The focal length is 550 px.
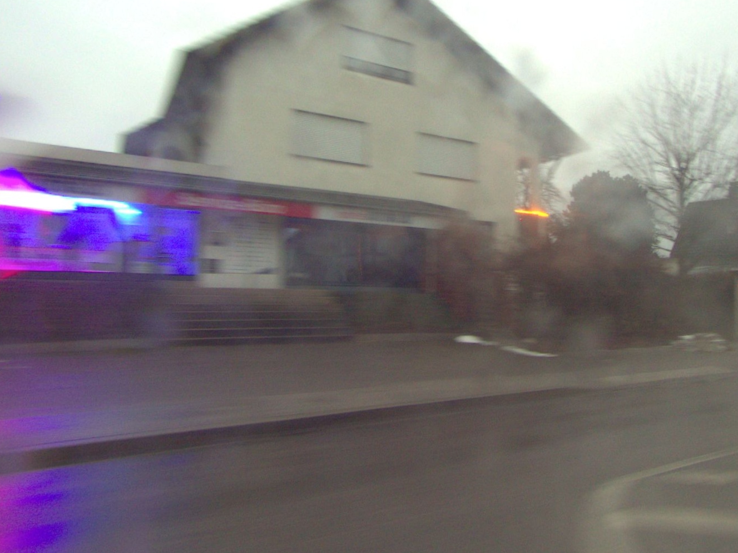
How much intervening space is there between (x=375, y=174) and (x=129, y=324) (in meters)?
8.65

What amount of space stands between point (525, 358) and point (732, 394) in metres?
4.34

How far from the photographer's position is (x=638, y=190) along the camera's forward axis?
24.3 m

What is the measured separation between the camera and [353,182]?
17173 millimetres

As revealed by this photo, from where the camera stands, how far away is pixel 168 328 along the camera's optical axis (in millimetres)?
12545

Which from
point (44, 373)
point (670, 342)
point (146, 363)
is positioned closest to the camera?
point (44, 373)

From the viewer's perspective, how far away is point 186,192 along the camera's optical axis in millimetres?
13772

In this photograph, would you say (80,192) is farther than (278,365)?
Yes

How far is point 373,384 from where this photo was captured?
8.81 meters

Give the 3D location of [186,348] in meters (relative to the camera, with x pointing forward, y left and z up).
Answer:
(11.82, 3.83, -1.46)

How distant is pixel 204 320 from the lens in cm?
1316

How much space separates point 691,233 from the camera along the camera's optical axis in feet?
71.4

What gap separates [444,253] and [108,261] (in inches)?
360

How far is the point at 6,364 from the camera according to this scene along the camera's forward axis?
1008cm

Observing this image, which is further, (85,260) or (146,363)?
(85,260)

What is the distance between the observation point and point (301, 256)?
54.1 ft

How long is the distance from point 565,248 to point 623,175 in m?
10.8

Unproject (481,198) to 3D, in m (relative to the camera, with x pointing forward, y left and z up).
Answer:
(19.35, -4.04, 2.67)

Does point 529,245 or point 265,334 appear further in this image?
point 529,245

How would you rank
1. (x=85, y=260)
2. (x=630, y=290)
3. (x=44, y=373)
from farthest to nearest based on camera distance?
1. (x=630, y=290)
2. (x=85, y=260)
3. (x=44, y=373)

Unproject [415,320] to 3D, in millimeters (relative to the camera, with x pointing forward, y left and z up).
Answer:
(15170, -1294, -1176)

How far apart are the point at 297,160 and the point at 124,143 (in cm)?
454

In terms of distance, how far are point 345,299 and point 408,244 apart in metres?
4.59
